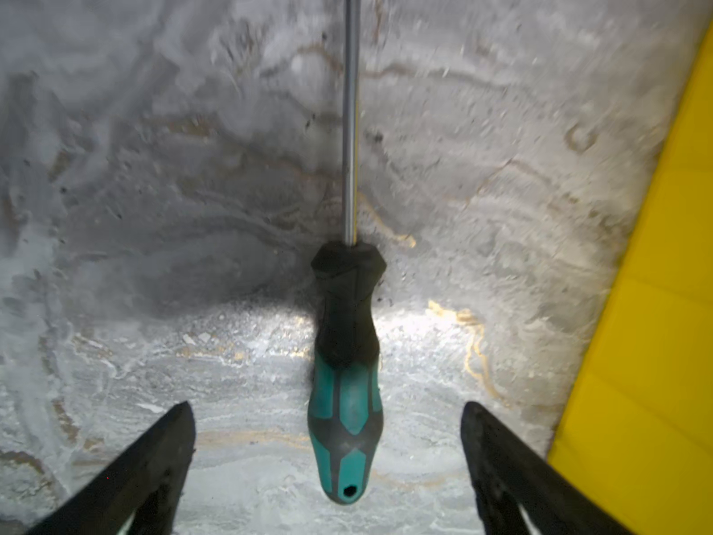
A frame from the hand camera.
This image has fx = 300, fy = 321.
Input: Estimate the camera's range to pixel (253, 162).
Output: 4.7 in
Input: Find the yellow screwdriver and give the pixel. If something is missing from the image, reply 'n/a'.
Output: n/a
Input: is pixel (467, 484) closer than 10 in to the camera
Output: yes
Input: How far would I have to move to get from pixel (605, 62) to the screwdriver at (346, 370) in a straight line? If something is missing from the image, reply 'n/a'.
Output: 6.2 in
